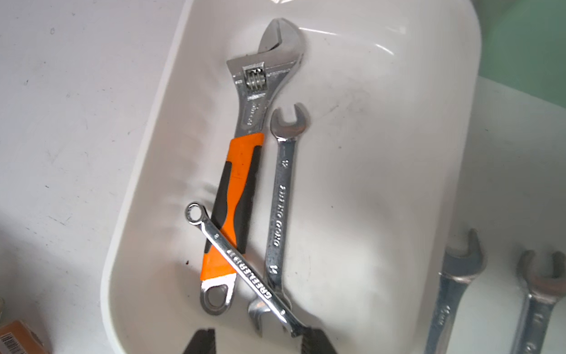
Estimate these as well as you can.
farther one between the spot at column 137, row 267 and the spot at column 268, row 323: The spot at column 268, row 323.
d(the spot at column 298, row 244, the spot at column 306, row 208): 2.4 cm.
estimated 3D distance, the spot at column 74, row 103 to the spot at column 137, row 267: 15.0 cm.
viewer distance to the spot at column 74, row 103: 23.6 cm.
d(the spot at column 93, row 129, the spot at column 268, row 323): 19.4 cm.
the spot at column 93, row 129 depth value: 23.3 cm.
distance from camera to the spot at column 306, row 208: 21.9 cm.
